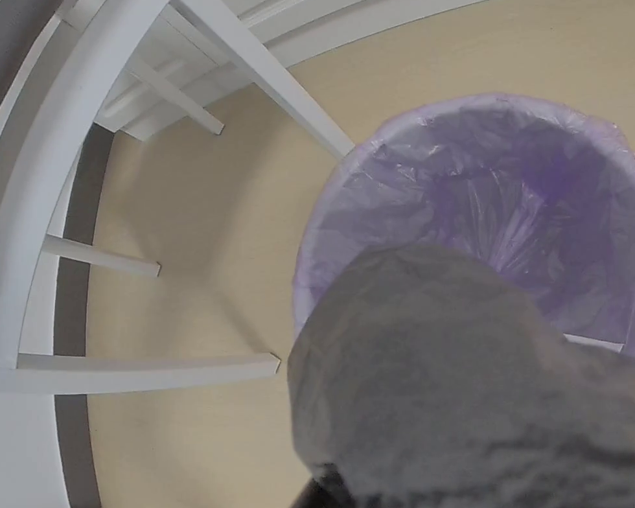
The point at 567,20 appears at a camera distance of 0.36 m.
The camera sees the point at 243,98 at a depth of 0.70 m.
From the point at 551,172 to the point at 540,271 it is 0.08 m.
